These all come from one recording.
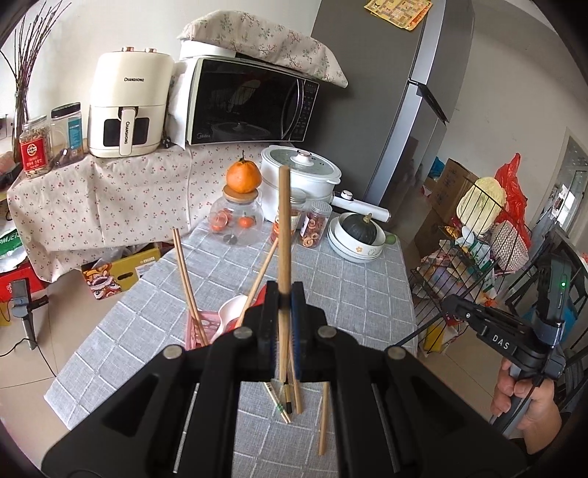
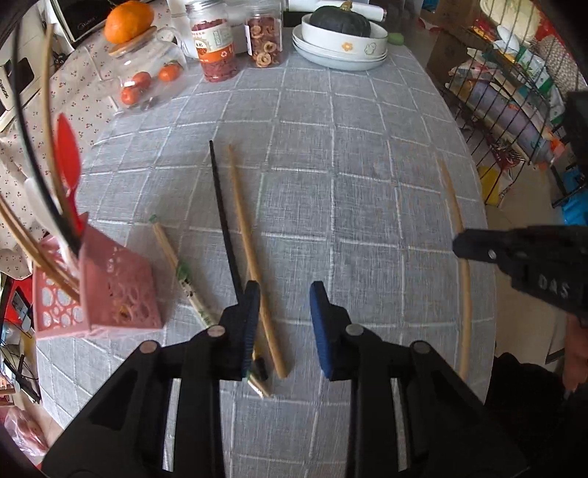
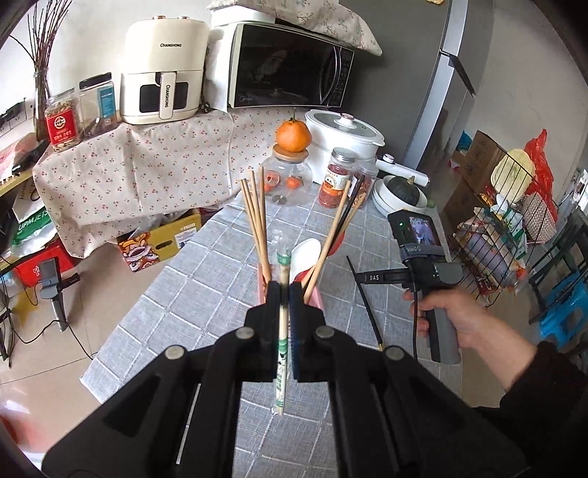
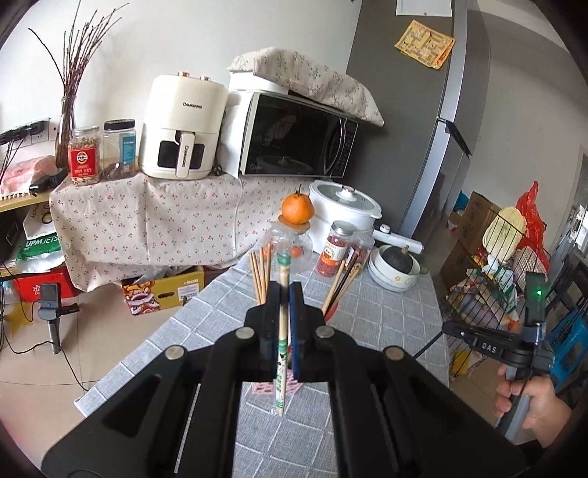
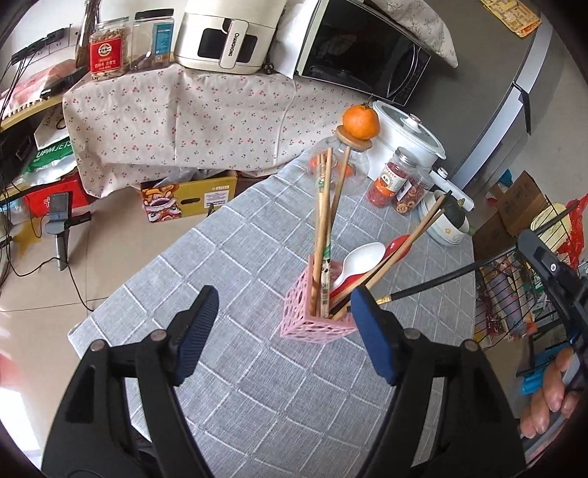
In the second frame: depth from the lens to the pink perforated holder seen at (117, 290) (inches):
4.9
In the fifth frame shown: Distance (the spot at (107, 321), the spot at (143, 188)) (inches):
15.4
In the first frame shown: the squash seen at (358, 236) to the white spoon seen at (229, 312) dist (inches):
15.3
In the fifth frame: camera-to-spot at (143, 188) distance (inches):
19.7
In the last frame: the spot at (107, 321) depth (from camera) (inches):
8.4
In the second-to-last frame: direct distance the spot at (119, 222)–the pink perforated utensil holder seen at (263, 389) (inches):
21.1
